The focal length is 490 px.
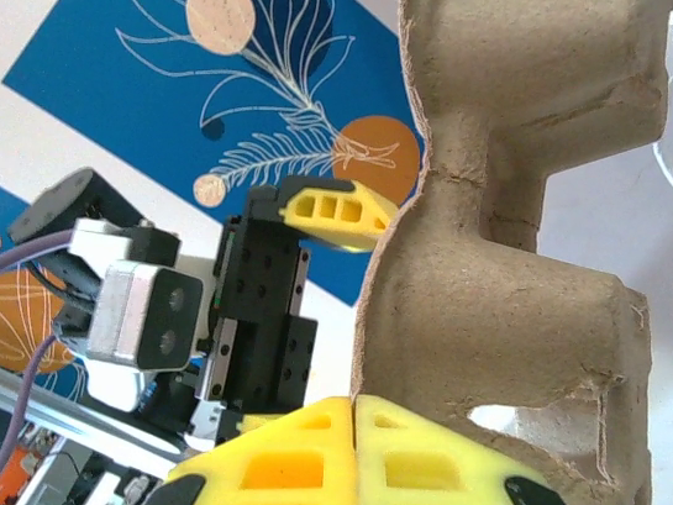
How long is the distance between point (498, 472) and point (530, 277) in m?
0.062

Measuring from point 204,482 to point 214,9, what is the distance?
30.49 inches

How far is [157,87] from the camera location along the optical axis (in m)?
0.712

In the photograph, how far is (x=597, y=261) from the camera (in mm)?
613

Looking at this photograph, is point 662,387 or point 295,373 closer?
point 295,373

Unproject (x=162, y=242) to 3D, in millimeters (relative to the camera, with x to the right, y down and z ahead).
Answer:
(-73, -4, 206)

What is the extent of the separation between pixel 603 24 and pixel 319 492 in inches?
4.89

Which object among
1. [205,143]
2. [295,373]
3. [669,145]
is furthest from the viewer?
[205,143]

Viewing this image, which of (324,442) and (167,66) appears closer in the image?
(324,442)

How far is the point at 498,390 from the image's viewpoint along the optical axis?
4.57 inches

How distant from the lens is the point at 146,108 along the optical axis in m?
0.713

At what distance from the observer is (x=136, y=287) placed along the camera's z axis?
191 millimetres

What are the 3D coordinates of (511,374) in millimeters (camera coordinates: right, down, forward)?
(42, 29, 115)

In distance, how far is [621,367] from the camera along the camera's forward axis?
10.9 centimetres

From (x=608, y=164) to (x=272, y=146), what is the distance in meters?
0.505

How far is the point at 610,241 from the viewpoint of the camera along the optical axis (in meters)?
0.610

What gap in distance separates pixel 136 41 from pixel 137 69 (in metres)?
0.039

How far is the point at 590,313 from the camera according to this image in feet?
0.360

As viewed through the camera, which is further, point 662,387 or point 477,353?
point 662,387

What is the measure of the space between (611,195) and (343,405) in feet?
2.268

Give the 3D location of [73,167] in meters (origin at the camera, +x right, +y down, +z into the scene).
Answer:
(-0.379, -0.123, 0.703)

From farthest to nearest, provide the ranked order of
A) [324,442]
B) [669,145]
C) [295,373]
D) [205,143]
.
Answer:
[205,143]
[669,145]
[295,373]
[324,442]

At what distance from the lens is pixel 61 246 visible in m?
0.244
